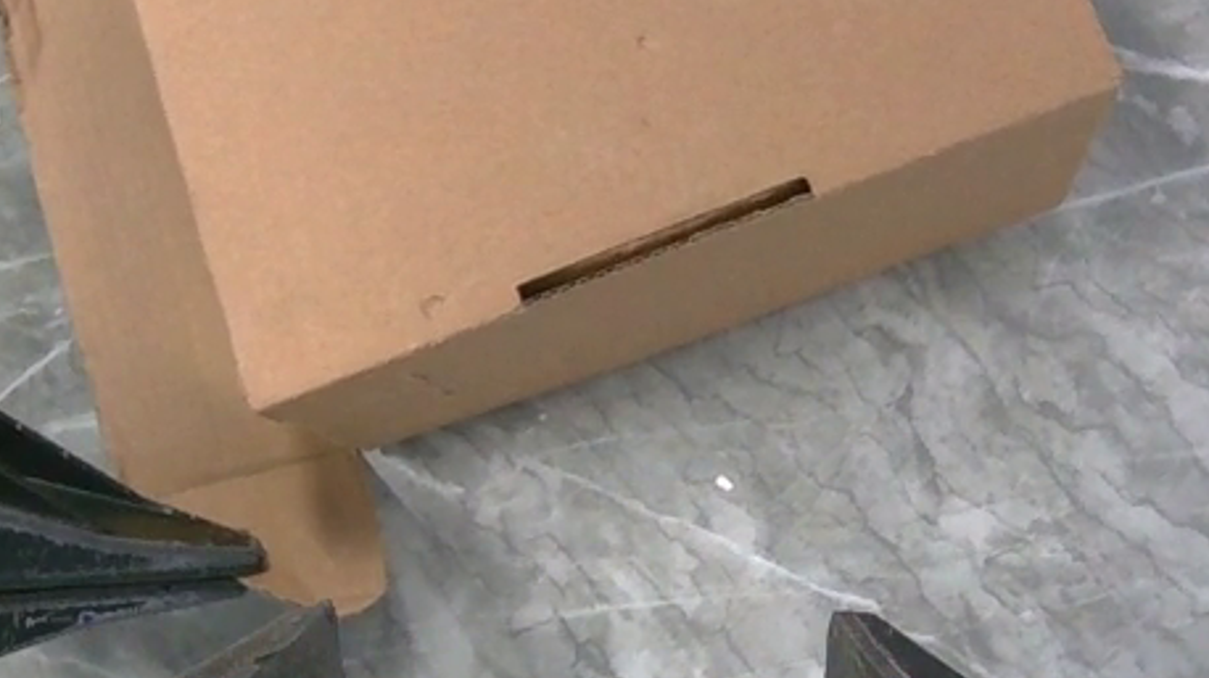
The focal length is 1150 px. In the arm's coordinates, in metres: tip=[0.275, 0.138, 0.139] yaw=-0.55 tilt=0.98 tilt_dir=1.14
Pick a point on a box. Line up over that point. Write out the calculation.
Box: at (479, 125)
Going straight down, the gripper lands at: (702, 629)
Error right in the image ≈ -0.037 m
Error up in the image ≈ 0.100 m
Image right, in the arm's axes = (cos(yaw), sin(yaw)) = (cos(-0.55), sin(-0.55)) = (0.853, -0.523)
Image up, in the arm's axes = (-sin(yaw), cos(yaw)) = (0.523, 0.853)
Move = error right · image right + error up · image up = -0.037 · (0.853, -0.523) + 0.100 · (0.523, 0.853) = (0.021, 0.105) m
Target = tip + move = (0.275, 0.138) + (0.021, 0.105) = (0.296, 0.243) m
Length of the move = √(0.021² + 0.105²) = 0.107 m
Lined up already (within 0.02 m)? 0.107 ≥ 0.02, so no
